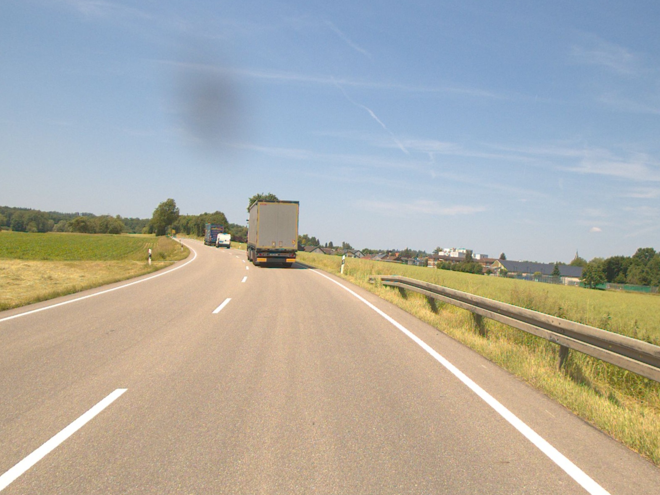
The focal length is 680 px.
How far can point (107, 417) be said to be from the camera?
6.08m

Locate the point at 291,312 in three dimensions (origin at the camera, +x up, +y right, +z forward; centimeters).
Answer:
(-142, -88, 1546)

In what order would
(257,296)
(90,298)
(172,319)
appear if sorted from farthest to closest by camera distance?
(257,296)
(90,298)
(172,319)

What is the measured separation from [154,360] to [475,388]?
13.8 feet

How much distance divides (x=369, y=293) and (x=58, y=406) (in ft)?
52.1

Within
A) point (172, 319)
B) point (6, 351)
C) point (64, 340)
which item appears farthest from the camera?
point (172, 319)

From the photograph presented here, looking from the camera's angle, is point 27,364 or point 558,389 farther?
point 27,364

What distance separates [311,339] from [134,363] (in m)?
3.29

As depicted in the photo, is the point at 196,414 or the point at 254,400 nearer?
the point at 196,414

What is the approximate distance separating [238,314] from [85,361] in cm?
613

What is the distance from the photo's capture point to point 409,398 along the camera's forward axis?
6.94 m

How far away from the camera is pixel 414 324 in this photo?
13507 mm

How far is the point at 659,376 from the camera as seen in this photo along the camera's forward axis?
239 inches

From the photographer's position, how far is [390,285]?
72.3 ft

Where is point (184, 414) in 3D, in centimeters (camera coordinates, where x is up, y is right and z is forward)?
(-146, -133, 621)

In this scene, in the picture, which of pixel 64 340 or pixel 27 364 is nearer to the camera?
pixel 27 364

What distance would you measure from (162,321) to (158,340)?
2.53 meters

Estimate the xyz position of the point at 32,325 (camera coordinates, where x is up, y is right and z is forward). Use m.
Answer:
(-1.38, -5.53, 12.69)

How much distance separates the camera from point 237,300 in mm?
18447

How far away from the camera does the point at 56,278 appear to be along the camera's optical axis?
35.4 metres

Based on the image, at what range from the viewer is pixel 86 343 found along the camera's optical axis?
10442mm

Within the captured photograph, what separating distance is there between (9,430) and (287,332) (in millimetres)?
6667

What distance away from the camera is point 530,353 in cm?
915
